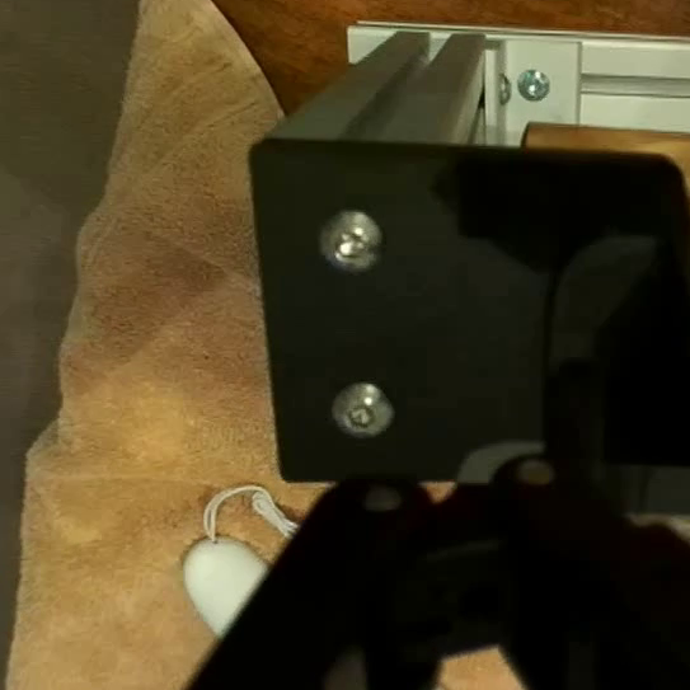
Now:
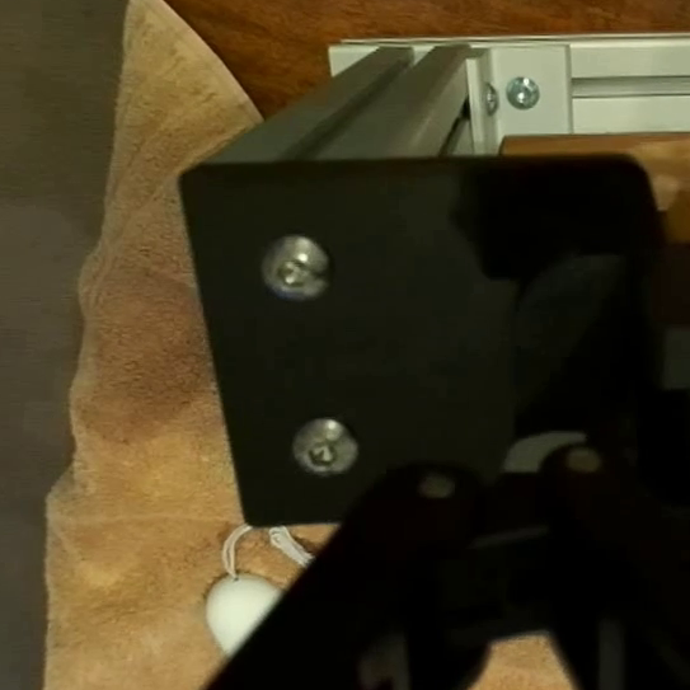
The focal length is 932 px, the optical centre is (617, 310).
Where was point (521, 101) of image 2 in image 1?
[532, 93]
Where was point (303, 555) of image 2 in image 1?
[285, 523]
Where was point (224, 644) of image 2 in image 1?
[200, 609]
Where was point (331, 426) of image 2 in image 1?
[369, 390]
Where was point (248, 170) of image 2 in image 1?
[314, 147]
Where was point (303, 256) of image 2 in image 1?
[358, 230]
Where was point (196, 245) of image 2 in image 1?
[259, 214]
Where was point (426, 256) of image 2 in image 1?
[472, 237]
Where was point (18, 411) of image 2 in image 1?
out of view
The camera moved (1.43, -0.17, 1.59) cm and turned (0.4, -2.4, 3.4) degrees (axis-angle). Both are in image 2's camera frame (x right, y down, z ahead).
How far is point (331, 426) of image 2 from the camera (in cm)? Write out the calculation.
In image 1: (369, 390)
Lens distortion: small
With the camera's turn undone = (369, 390) rotated by (-0.4, 2.4, -3.4) degrees = (415, 409)
Disparity in x = 415 - 331 = 84 px
Pixels from centre = 415 - 617 = -202 px
Depth = (focal length · move right - pixels from centre · move ahead) / disparity = (932 · 1.43 - (-202) · 1.59) / 84 = (1332.76 - (-321.18)) / 84 = 1653.94 / 84 = 19.7 cm
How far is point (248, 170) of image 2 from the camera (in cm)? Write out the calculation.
In image 1: (314, 147)
Lens distortion: small
With the camera's turn undone = (314, 147) rotated by (-0.4, 2.4, -3.4) degrees = (348, 173)
Disparity in x = 348 - 248 = 100 px
Pixels from centre = 348 - 617 = -269 px
Depth = (focal length · move right - pixels from centre · move ahead) / disparity = (932 · 1.43 - (-269) · 1.59) / 100 = (1332.76 - (-427.71)) / 100 = 1760.47 / 100 = 17.6 cm
